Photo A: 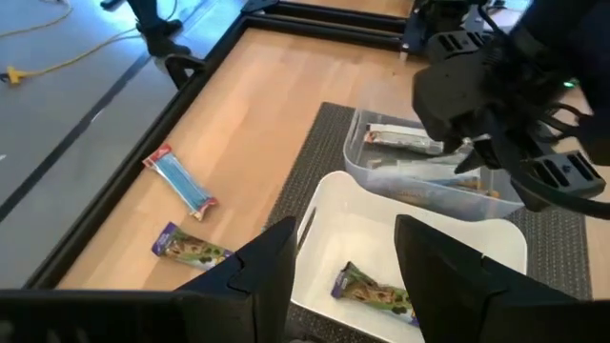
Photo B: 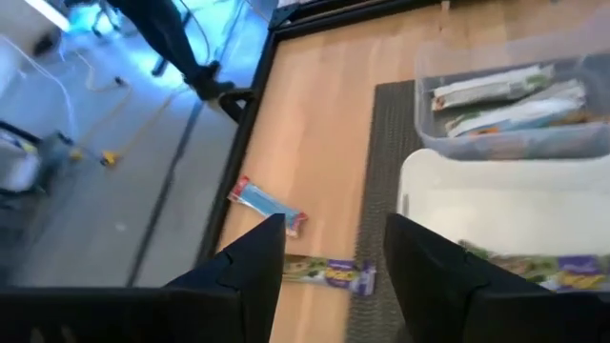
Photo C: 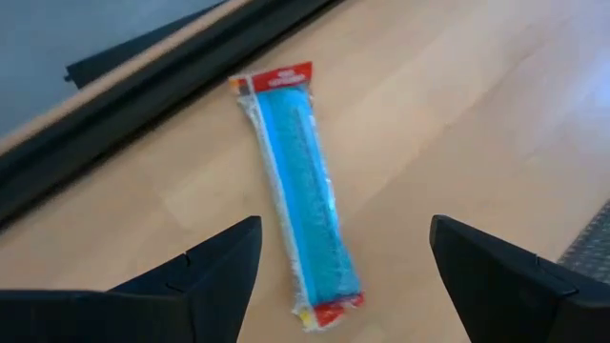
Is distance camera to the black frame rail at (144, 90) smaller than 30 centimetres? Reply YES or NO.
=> YES
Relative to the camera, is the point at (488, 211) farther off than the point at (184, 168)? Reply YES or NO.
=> YES
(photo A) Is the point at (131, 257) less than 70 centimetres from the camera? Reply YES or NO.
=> YES
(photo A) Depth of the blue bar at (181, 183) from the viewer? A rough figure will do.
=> I'd estimate 41 centimetres.
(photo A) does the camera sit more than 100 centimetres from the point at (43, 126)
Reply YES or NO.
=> YES
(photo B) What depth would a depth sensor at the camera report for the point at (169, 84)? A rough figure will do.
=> The depth is 269 centimetres.
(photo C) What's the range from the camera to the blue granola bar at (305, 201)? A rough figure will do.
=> About 14 centimetres from the camera.
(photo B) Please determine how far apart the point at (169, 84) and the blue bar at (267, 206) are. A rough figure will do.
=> roughly 268 centimetres
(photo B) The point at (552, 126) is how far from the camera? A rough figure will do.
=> I'd say 33 centimetres.
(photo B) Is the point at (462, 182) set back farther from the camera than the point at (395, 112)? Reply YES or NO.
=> NO
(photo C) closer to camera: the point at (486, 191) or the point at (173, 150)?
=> The point at (173, 150), I think.
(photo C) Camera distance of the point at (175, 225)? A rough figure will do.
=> Its depth is about 15 centimetres.
